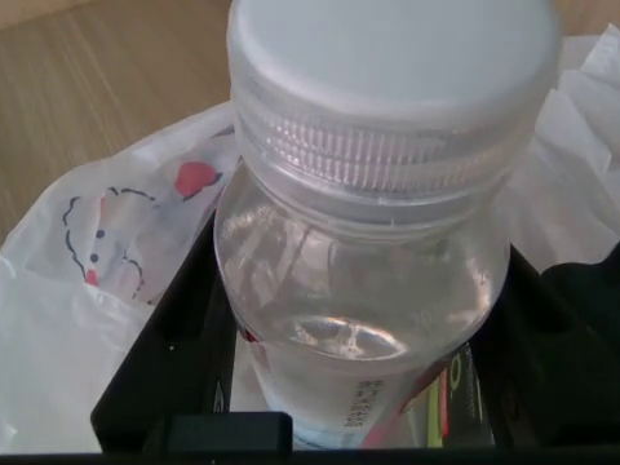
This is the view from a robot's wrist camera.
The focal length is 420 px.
The range from the camera to the spot at pixel (147, 381) is 0.072 metres.
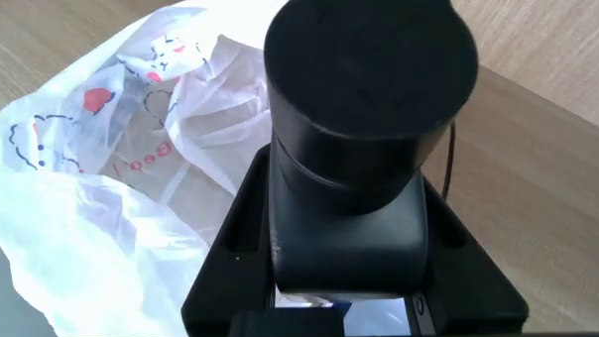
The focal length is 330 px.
The range from the camera to the spot at pixel (141, 165) is 0.324 metres.
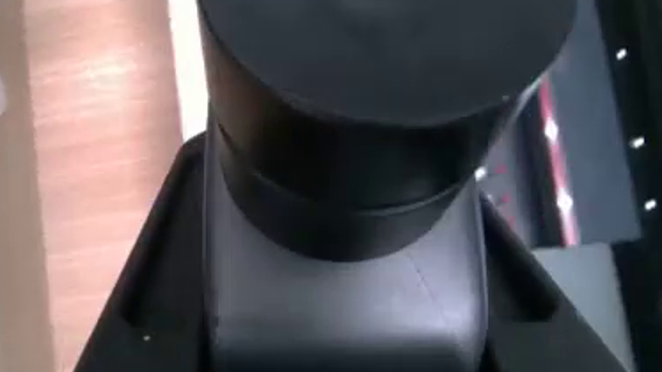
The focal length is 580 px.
The range from the camera to the spot at pixel (73, 188) is 0.644 metres.
